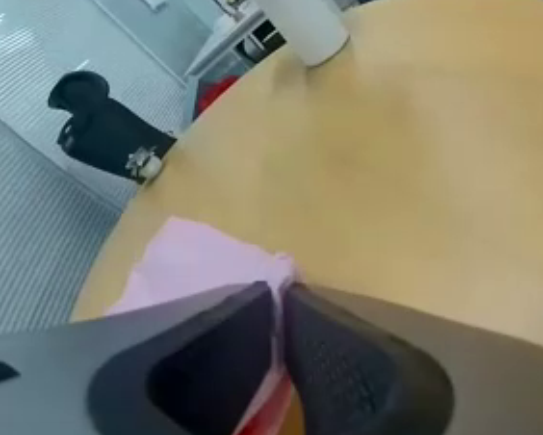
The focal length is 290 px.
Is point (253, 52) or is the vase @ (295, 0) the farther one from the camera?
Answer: Point (253, 52)
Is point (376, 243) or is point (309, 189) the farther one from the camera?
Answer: Point (309, 189)
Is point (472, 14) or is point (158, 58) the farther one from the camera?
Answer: Point (158, 58)
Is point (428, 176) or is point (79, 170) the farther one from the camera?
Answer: Point (79, 170)
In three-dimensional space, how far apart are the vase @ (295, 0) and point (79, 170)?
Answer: 119.4 cm
